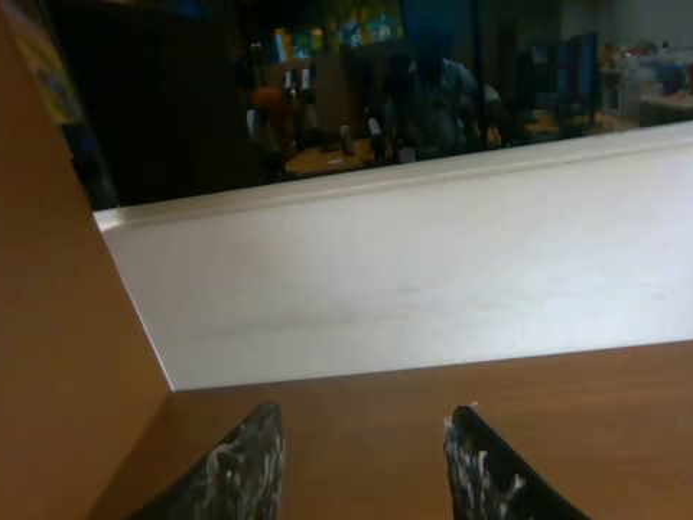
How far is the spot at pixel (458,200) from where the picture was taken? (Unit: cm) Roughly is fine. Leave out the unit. 78
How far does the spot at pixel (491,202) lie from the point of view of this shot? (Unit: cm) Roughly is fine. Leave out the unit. 78
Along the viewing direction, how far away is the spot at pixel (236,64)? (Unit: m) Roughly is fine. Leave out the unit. 0.82
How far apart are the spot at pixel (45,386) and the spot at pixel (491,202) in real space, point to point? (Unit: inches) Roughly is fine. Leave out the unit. 29
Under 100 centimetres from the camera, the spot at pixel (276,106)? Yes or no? Yes.
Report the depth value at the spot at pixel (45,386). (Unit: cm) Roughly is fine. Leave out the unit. 69
